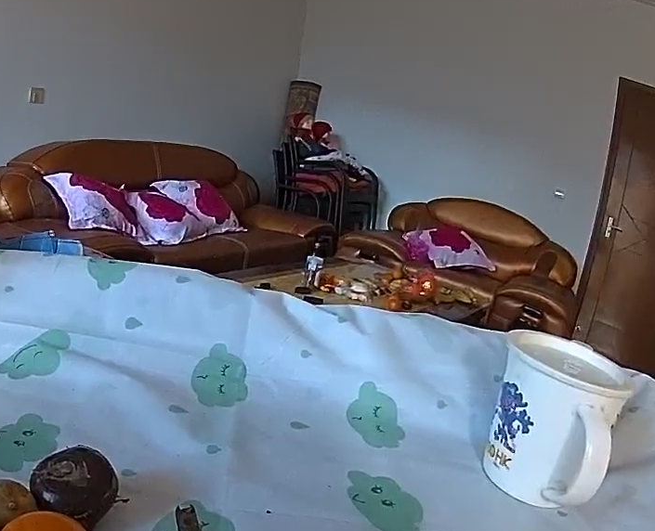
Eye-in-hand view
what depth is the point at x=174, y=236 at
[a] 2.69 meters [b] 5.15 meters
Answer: a
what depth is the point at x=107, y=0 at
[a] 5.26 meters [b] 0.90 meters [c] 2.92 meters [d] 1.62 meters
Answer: c
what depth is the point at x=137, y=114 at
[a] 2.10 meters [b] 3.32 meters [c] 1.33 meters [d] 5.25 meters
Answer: b
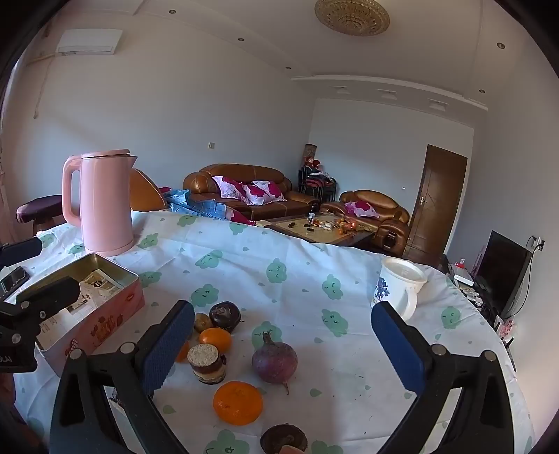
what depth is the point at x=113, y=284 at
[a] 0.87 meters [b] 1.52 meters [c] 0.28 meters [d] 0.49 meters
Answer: c
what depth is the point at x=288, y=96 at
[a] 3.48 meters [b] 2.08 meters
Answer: a
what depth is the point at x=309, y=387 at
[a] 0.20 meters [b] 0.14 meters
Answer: a
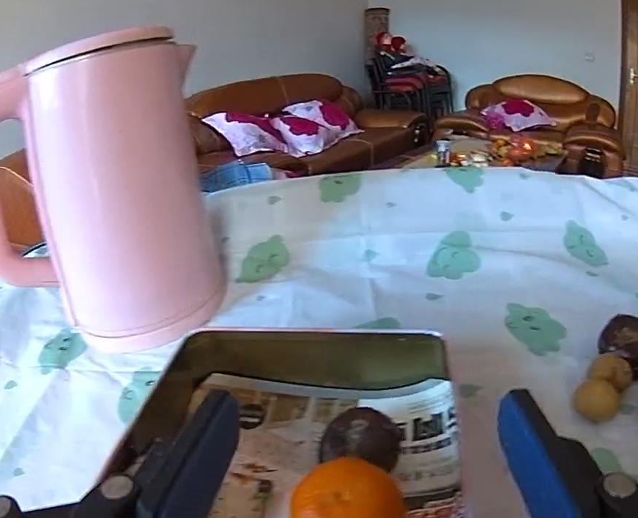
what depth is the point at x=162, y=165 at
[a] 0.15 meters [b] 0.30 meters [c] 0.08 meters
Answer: b
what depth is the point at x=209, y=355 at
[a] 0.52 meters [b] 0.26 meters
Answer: b
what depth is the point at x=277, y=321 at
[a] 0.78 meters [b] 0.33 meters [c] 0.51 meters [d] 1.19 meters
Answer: b
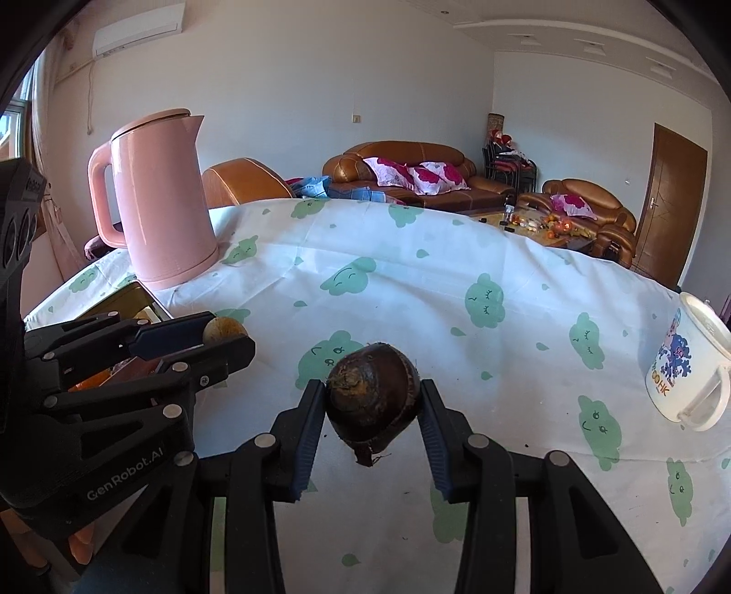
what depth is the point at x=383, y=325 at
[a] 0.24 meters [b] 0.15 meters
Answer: a
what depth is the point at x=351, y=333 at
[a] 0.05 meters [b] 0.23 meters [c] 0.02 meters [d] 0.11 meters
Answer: b
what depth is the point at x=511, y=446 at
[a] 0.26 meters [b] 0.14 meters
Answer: b
